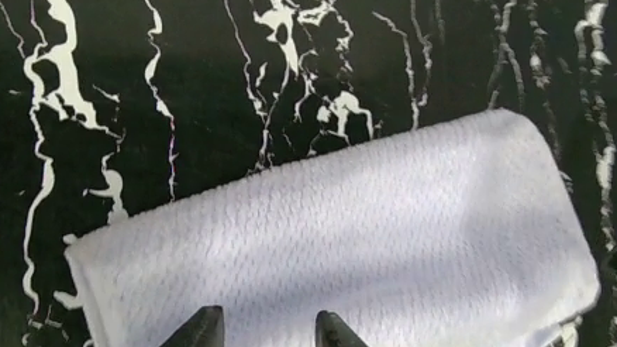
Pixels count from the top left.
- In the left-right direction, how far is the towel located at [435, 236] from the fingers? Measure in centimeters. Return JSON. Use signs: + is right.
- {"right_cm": 7.6}
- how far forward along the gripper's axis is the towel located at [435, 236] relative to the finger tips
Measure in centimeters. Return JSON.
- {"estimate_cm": 9.4}
